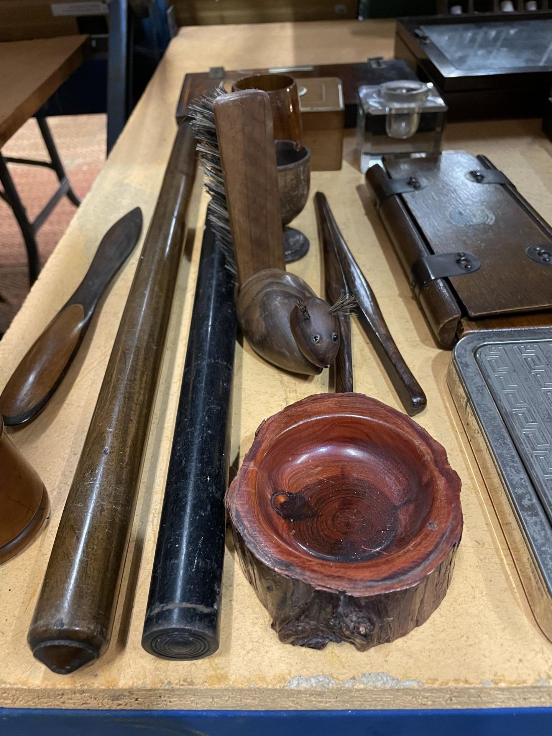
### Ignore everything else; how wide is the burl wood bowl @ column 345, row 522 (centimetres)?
Somewhere near 12.8 centimetres.

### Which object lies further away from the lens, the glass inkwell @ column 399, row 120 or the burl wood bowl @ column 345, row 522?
That's the glass inkwell.

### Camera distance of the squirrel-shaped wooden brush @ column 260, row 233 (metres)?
Somewhere near 0.549 metres.

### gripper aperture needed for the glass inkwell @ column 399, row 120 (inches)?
Maybe 3.0 inches.

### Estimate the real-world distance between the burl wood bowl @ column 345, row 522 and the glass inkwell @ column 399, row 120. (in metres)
About 0.474 metres, straight-line.

